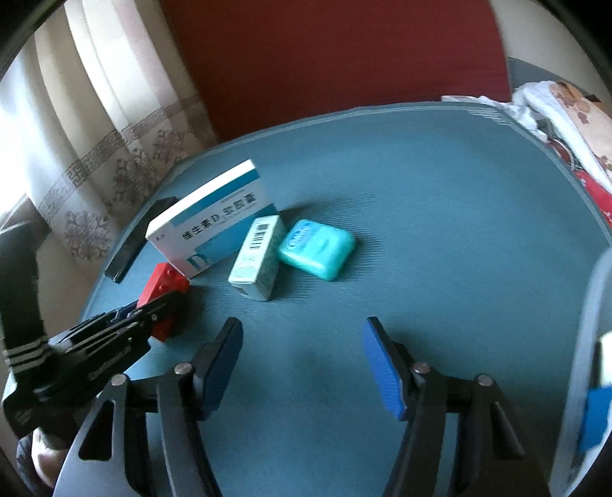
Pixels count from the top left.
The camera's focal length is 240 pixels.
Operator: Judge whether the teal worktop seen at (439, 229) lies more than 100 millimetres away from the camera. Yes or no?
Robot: yes
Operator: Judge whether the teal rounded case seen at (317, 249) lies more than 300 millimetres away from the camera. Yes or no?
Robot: no
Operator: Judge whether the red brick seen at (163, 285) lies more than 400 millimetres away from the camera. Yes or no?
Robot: no
